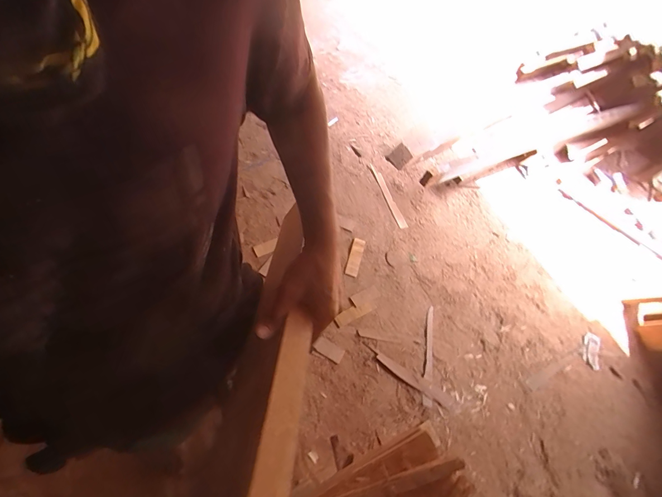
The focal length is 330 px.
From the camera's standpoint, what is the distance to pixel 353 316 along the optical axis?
1374 mm

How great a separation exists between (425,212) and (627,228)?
2.971 feet

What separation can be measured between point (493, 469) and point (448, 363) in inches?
14.16

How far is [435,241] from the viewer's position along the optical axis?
1.587 metres

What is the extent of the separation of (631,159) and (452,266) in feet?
3.162

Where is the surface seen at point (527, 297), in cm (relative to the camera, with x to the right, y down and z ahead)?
(85.2, 21.5, 145.1)

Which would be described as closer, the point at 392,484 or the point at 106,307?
the point at 106,307

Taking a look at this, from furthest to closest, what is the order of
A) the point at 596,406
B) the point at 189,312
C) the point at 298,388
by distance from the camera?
the point at 596,406
the point at 298,388
the point at 189,312

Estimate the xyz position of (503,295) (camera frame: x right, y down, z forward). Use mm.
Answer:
(762, 206, 1474)

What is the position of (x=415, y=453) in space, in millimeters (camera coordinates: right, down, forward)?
(133, 322, 525)

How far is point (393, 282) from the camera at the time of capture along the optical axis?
148.7 cm

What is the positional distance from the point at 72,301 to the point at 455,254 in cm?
156.6

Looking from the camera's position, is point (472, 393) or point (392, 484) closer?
point (392, 484)

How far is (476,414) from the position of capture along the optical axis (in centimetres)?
122.3

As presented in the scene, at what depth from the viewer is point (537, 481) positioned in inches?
44.07

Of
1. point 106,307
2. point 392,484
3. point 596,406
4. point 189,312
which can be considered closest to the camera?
point 106,307

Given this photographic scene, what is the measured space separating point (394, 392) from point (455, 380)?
247mm

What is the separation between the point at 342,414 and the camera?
3.892 feet

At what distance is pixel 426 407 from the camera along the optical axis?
3.972 feet

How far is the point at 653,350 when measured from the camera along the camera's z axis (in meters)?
1.320

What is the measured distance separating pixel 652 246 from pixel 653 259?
0.193 feet

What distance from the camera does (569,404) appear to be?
1.225m
